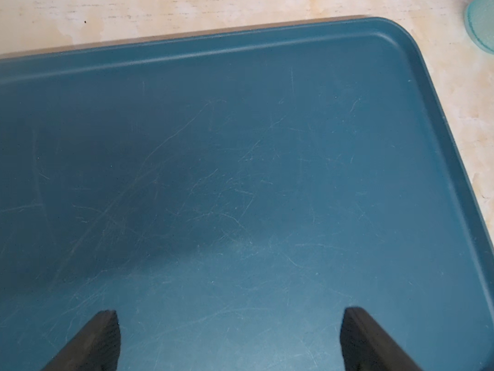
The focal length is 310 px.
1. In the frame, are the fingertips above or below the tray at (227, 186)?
The fingertips appear below the tray at (227, 186) in the frame.
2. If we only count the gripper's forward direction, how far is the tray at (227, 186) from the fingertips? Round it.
11 centimetres from the fingertips.
